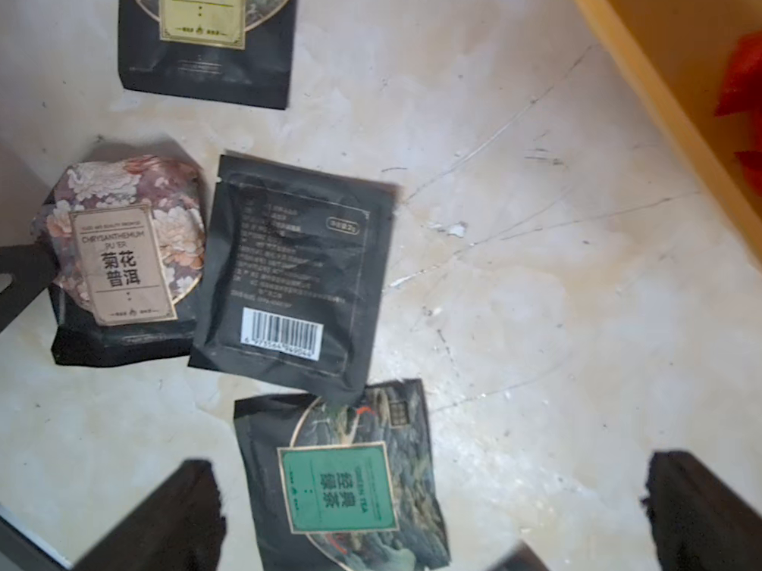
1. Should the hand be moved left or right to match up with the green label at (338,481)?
Left.
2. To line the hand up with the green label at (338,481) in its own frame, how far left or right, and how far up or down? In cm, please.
Left: 4.2cm / down: 11.7cm.
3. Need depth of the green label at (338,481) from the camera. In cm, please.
Approximately 23.0cm.
